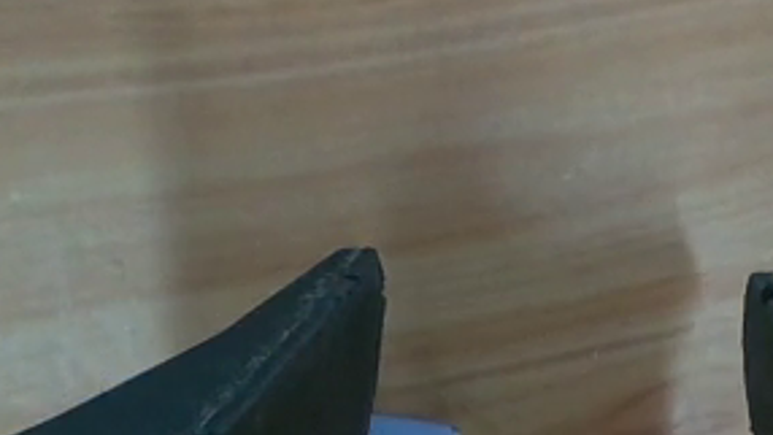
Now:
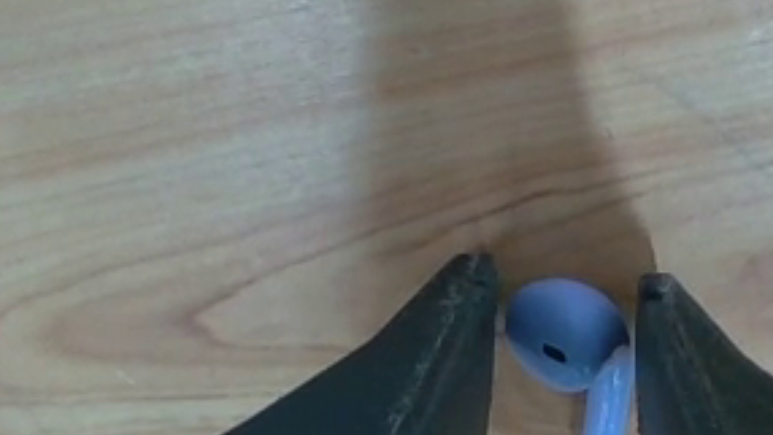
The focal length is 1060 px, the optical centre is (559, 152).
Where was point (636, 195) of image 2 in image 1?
hidden
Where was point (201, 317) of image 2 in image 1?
out of view
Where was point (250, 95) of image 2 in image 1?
out of view
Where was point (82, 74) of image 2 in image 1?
out of view
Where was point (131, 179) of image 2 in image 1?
out of view
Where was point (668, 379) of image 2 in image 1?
on the gripper
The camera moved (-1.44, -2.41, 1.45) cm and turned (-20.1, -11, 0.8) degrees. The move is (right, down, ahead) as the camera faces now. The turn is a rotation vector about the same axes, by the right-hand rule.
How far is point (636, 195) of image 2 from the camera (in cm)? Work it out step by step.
In image 1: hidden, so can't triangulate
Depth ≈ 14.8 cm
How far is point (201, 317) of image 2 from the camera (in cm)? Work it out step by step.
In image 1: out of view, so can't triangulate
Depth ≈ 15.2 cm
